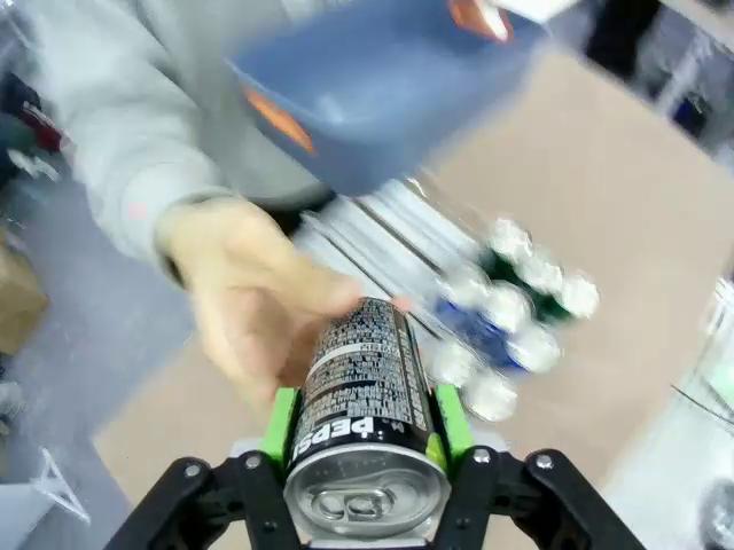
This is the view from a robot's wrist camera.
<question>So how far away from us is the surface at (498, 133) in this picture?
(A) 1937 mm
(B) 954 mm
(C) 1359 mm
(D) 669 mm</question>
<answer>(D) 669 mm</answer>
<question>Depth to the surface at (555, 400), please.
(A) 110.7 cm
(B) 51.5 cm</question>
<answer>(B) 51.5 cm</answer>
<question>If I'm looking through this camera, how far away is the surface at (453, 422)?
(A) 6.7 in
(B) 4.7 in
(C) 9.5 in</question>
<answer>(B) 4.7 in</answer>
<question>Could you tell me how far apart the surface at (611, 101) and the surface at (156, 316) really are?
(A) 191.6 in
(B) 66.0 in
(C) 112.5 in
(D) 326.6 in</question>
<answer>(B) 66.0 in</answer>
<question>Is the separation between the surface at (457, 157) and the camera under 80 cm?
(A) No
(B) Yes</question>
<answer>(B) Yes</answer>
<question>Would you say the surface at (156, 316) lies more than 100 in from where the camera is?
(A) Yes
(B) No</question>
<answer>(B) No</answer>
